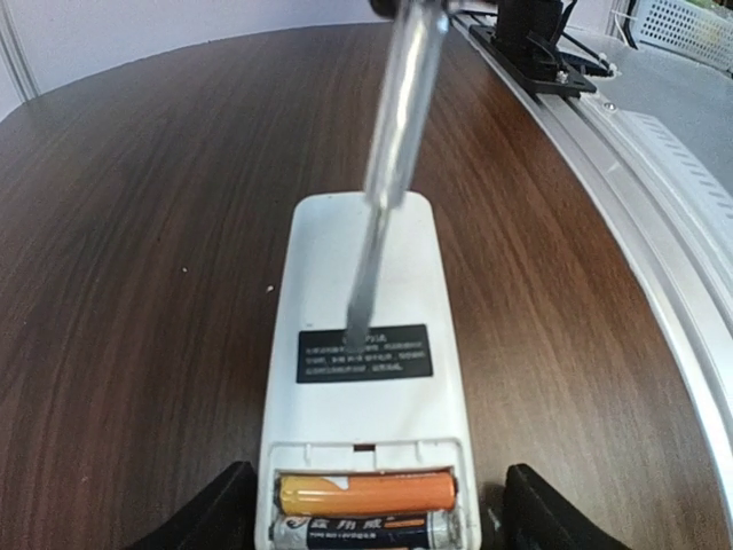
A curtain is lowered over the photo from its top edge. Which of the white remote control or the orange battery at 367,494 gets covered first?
The white remote control
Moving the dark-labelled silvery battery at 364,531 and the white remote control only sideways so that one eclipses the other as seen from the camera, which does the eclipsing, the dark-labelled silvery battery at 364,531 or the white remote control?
The dark-labelled silvery battery
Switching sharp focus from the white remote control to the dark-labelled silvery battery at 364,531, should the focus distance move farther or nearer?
Nearer
